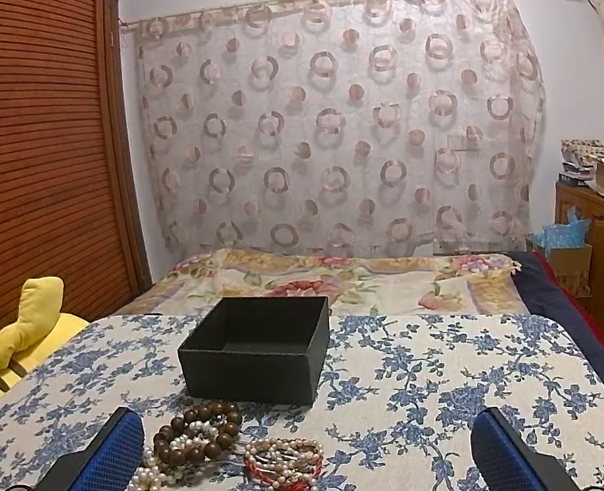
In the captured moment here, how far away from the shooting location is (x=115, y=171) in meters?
1.386

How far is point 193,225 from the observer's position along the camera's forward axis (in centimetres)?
241.8

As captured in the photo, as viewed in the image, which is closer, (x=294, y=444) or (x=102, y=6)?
(x=294, y=444)

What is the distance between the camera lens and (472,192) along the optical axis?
2091mm

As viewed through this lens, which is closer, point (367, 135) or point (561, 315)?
point (561, 315)

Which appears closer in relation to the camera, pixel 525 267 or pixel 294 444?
pixel 294 444

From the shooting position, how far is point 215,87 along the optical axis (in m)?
2.181

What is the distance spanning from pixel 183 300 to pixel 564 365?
1135 mm

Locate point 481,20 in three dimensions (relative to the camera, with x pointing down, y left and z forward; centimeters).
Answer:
(-128.1, -96.5, 183.2)

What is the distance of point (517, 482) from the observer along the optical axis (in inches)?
2.78

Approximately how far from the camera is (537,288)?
1.166m

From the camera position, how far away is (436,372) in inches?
15.06

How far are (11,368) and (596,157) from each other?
222.5 cm

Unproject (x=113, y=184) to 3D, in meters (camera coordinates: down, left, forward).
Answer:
(-0.243, 0.694, 1.379)

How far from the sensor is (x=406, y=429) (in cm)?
30.5

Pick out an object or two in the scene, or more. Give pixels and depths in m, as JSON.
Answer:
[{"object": "floral cloth", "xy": [441, 382], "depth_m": 0.363}]

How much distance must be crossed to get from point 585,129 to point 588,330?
5.329 ft

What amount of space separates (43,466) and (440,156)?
2.182 meters
